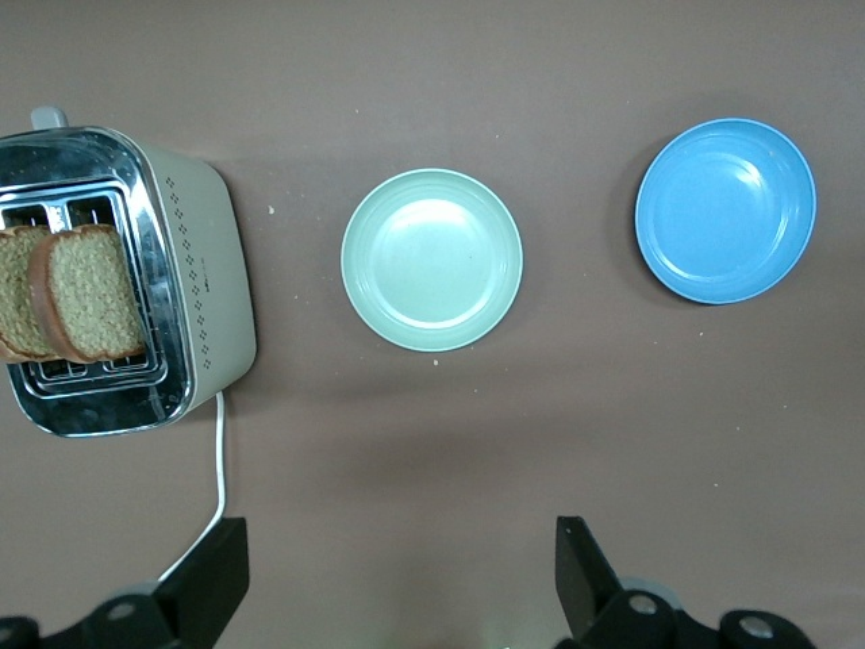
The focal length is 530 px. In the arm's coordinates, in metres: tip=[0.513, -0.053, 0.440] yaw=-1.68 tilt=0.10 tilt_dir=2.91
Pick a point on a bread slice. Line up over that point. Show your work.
Bread slice: pixel (83, 298)
Spot straight below the gripper: (432, 312)
Gap right in the picture ≈ -0.261 m
Gap up in the picture ≈ 0.046 m
Picture right, in the arm's axes = (cos(yaw), sin(yaw)) = (cos(-1.68), sin(-1.68)) = (-0.109, -0.994)
Picture up, in the arm's axes = (-sin(yaw), cos(yaw)) = (0.994, -0.109)
Move = gap right · picture right + gap up · picture up = -0.261 · (-0.109, -0.994) + 0.046 · (0.994, -0.109) = (0.074, 0.254) m
Target = tip + move = (0.513, -0.053) + (0.074, 0.254) = (0.587, 0.201) m
Distance to move = √(0.074² + 0.254²) = 0.265 m
Already lined up (within 0.02 m)? 0.265 ≥ 0.02, so no
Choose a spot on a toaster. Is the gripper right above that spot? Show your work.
Toaster: pixel (68, 176)
Spot straight below the gripper: (432, 312)
Gap right in the picture ≈ -0.278 m
Gap up in the picture ≈ 0.138 m
Picture right, in the arm's axes = (cos(yaw), sin(yaw)) = (cos(-1.68), sin(-1.68)) = (-0.109, -0.994)
Picture up, in the arm's axes = (-sin(yaw), cos(yaw)) = (0.994, -0.109)
Move = gap right · picture right + gap up · picture up = -0.278 · (-0.109, -0.994) + 0.138 · (0.994, -0.109) = (0.167, 0.261) m
Target = tip + move = (0.513, -0.053) + (0.167, 0.261) = (0.680, 0.208) m
Distance to move = √(0.167² + 0.261²) = 0.310 m
Lined up (within 0.02 m)? 0.310 ≥ 0.02, so no
